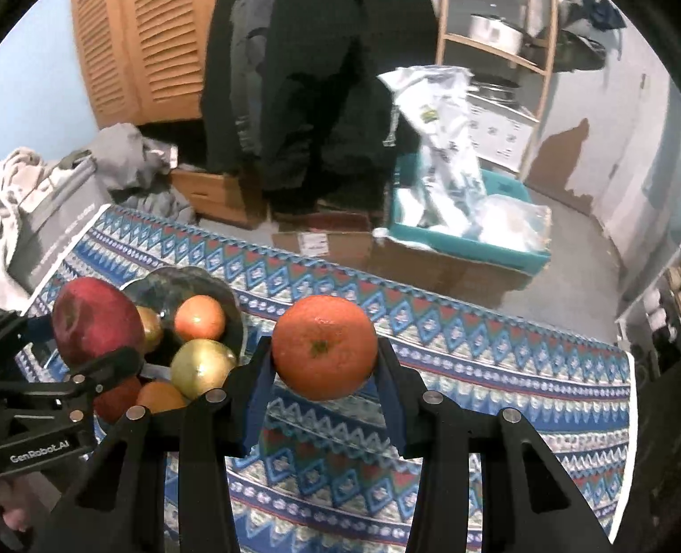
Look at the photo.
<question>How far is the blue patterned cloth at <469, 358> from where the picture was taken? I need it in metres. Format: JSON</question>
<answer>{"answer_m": 0.306}</answer>
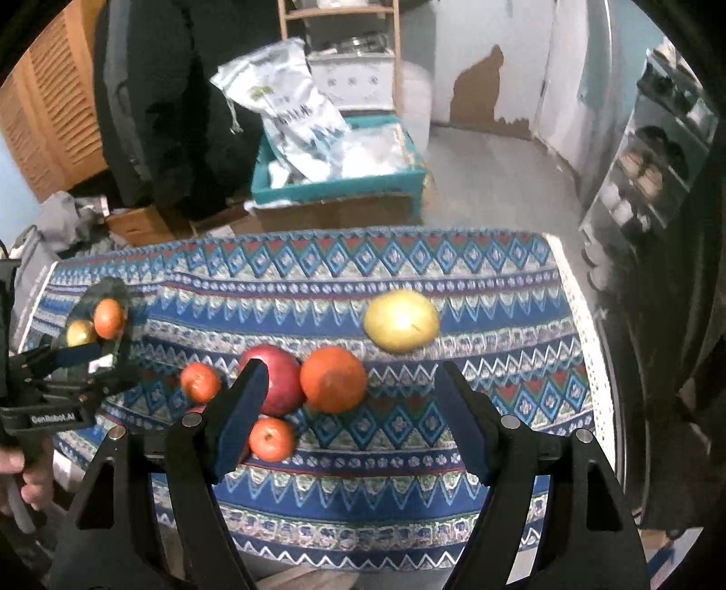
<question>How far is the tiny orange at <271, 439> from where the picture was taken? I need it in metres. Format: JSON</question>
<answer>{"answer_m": 0.223}</answer>
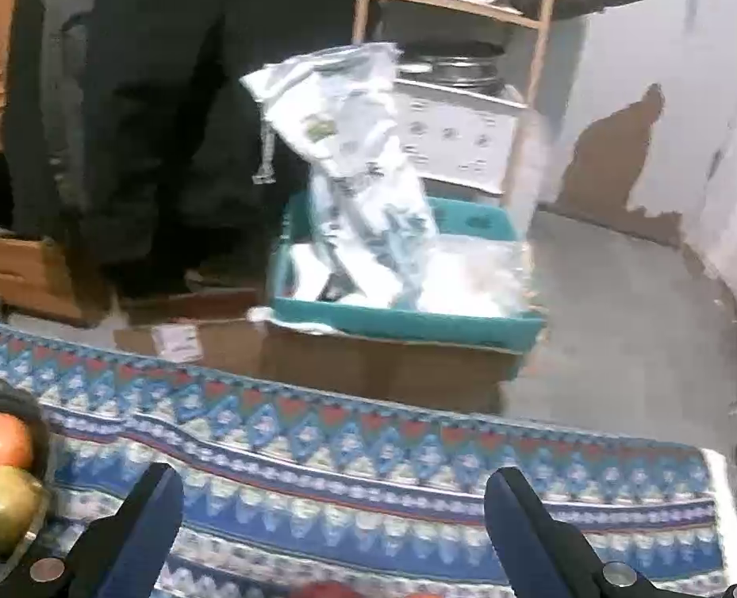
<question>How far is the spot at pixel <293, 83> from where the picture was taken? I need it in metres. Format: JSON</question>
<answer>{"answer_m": 0.539}</answer>
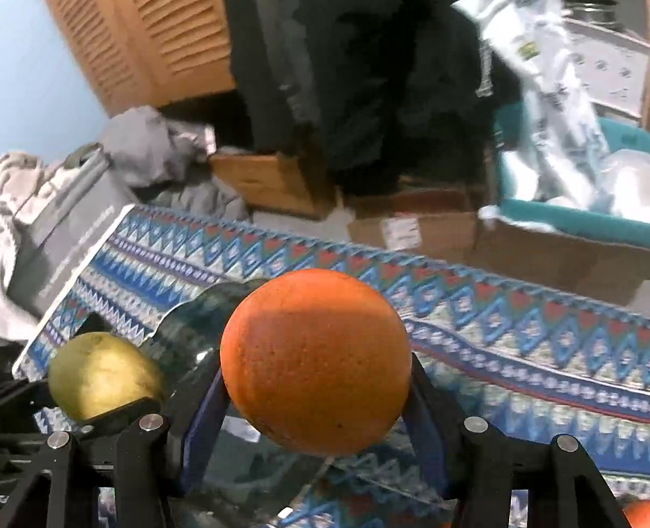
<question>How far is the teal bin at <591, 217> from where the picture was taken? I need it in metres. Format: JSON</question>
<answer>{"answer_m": 0.332}</answer>
